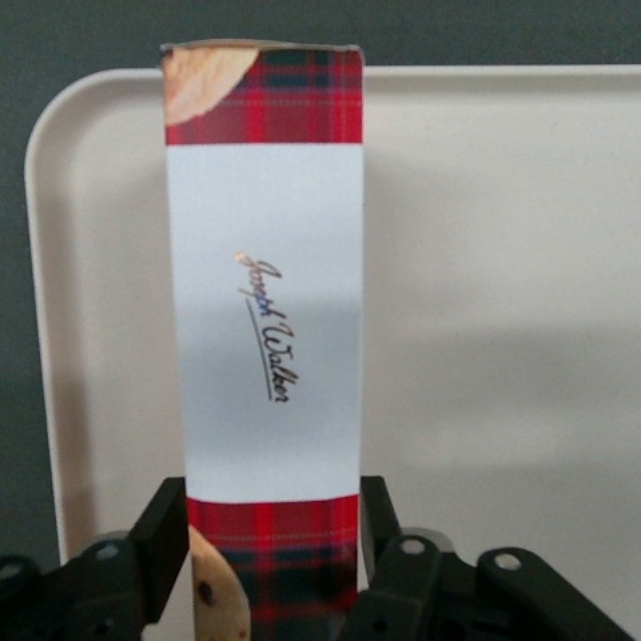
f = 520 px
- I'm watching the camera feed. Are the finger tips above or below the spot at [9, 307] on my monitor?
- In the picture, the finger tips are below the spot at [9, 307].
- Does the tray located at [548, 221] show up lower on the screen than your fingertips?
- No.
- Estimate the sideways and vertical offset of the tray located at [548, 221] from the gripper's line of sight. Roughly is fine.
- Move 102 mm right and 86 mm up.
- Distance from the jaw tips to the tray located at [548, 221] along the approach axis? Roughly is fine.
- That'd be 42 mm.
